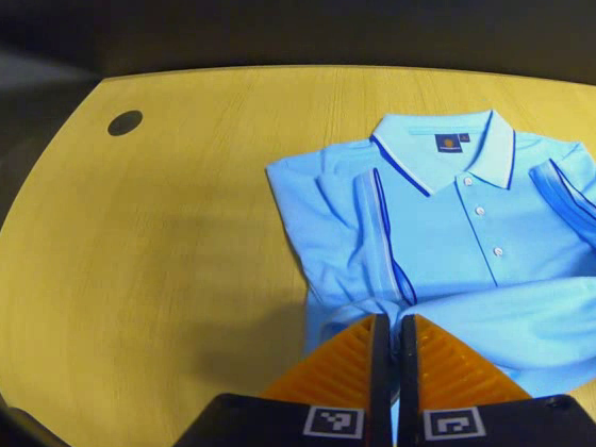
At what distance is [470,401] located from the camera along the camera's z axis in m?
0.078

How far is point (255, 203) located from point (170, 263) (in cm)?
10.5

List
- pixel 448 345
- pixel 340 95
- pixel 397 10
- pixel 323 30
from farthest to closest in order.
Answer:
1. pixel 340 95
2. pixel 323 30
3. pixel 397 10
4. pixel 448 345

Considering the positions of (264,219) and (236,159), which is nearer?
(264,219)

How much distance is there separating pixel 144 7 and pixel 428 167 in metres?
0.413

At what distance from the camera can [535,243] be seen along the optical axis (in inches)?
10.19

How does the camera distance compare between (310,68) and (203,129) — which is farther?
(310,68)

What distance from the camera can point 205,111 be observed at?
0.423 metres

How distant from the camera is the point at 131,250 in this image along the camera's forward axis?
30.8 cm

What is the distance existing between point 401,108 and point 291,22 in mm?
191

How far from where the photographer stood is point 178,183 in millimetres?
353

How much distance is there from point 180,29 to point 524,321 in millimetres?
494

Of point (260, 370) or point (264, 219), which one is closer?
point (260, 370)

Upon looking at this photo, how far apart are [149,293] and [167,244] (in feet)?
0.184

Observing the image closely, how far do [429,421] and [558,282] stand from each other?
0.138 metres

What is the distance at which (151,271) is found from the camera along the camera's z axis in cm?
29.4

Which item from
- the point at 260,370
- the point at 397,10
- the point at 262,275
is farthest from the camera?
the point at 397,10

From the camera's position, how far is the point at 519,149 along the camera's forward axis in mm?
327

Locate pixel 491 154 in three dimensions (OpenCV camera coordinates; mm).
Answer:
(205, -81, 322)

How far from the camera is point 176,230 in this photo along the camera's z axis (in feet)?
1.044

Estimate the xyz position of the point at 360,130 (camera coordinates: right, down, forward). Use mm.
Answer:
(69, -121, 379)

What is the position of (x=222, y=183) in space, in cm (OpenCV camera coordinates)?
(-7.8, -4.3, 34.7)

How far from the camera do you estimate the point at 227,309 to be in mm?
269
